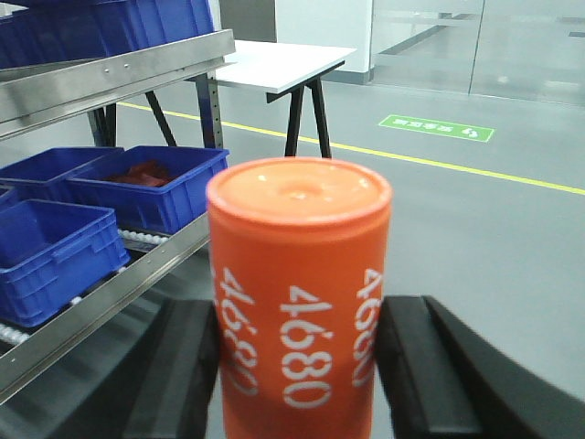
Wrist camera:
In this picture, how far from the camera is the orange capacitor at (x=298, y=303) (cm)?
9.4 centimetres
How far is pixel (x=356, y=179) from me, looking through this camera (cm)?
10.6 centimetres
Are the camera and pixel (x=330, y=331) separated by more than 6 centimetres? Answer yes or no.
yes
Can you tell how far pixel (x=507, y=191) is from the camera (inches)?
92.3 inches
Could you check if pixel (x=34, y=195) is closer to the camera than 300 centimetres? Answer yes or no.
yes
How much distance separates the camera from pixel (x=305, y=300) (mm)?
94 millimetres
